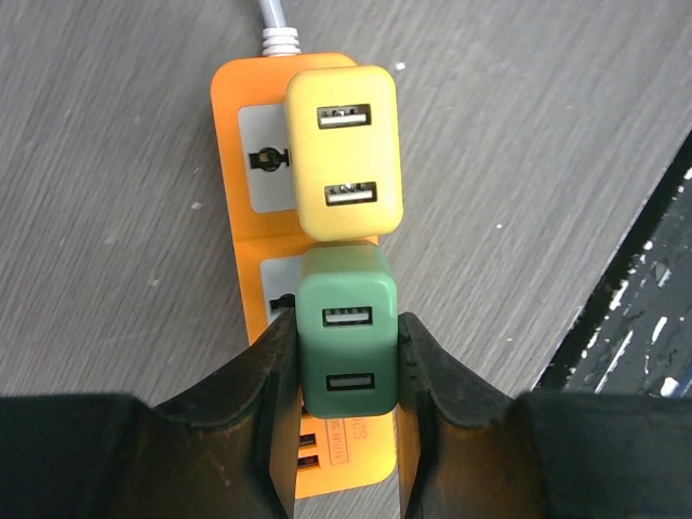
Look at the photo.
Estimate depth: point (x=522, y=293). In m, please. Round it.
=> Around 0.21 metres.
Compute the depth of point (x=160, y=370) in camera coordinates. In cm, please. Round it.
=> It's about 19 centimetres away.
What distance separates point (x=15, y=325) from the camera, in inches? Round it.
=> It's roughly 7 inches from the lens.
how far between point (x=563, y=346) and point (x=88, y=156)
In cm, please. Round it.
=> They're about 22 centimetres apart.
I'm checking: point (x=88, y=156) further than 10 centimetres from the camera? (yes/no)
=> Yes.
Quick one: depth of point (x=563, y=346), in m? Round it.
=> It's 0.22 metres away.
